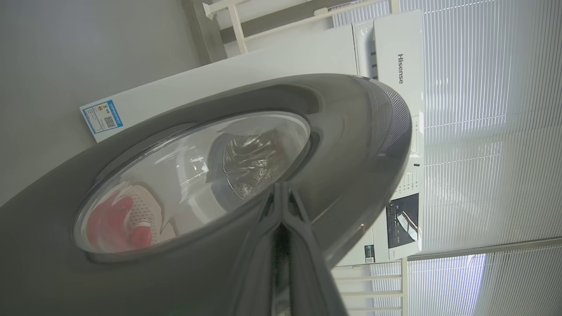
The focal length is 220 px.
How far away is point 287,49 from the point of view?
39.0cm

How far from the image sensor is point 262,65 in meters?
0.402

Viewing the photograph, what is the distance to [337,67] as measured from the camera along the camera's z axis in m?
0.398

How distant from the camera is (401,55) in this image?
0.391 meters

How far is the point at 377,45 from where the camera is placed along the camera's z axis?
0.382 meters

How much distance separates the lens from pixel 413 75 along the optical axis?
409mm

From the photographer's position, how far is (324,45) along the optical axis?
383 millimetres

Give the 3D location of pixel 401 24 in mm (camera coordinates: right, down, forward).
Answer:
(215, -224, 370)

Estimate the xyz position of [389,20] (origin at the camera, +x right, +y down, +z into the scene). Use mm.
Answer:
(189, -227, 365)

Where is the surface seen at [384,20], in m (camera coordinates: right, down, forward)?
(0.181, -0.226, 0.364)

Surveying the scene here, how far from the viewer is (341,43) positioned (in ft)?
1.244

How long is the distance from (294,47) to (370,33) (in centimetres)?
13.5

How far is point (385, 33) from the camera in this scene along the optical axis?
1.227 feet
